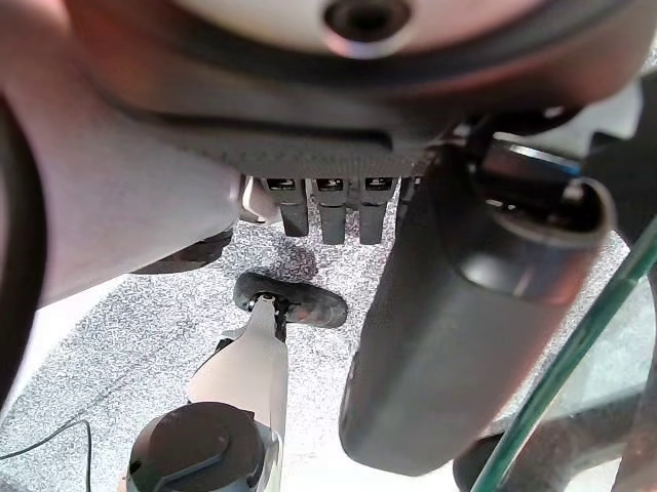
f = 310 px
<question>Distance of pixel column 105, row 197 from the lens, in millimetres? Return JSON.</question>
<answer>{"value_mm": 60}</answer>
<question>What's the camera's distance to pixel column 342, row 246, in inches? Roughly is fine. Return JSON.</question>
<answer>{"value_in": 22}</answer>
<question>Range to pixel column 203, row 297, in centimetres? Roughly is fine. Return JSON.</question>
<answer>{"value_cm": 57}</answer>
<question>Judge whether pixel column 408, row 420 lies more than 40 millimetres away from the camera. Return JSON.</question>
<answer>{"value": true}</answer>
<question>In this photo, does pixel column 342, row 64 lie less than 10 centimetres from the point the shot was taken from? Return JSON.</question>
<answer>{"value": true}</answer>
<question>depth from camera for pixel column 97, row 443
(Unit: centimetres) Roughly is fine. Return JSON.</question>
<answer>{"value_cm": 69}</answer>
